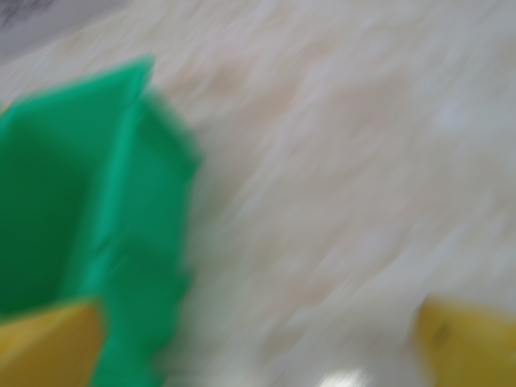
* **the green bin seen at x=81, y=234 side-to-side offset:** Left: 140 millimetres.
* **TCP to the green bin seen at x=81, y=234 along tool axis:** 145 millimetres.
